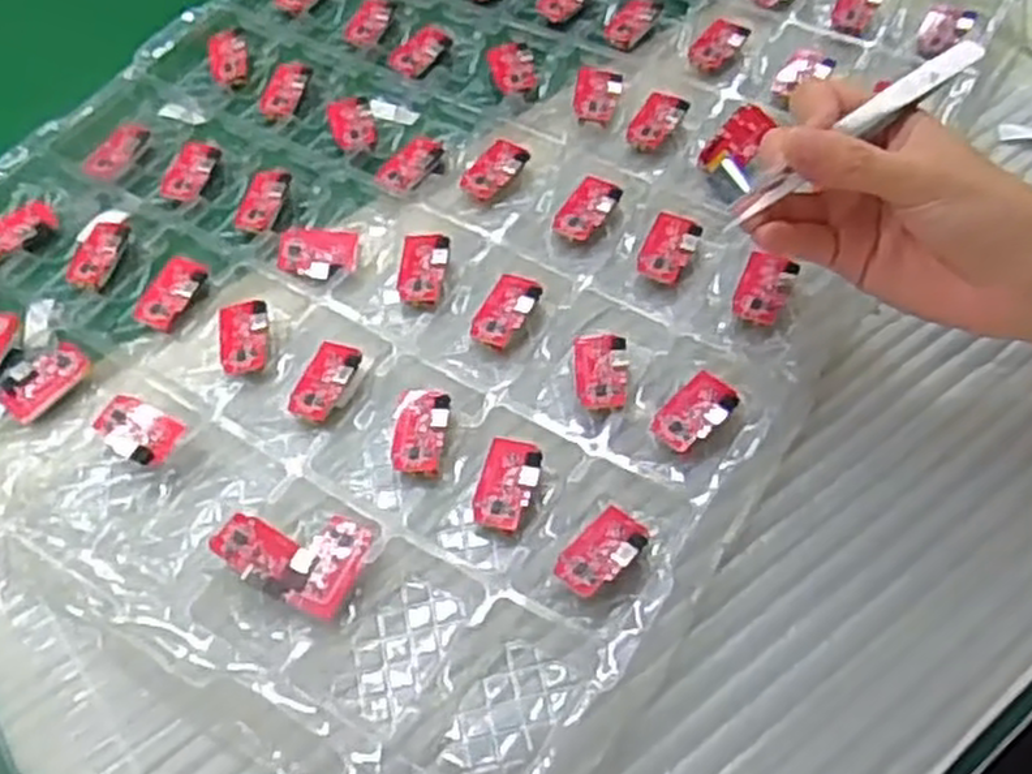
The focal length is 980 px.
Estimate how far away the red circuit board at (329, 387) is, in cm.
39.6
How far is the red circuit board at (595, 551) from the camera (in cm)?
35.4
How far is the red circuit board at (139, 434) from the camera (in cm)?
38.4
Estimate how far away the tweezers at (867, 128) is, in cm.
35.7
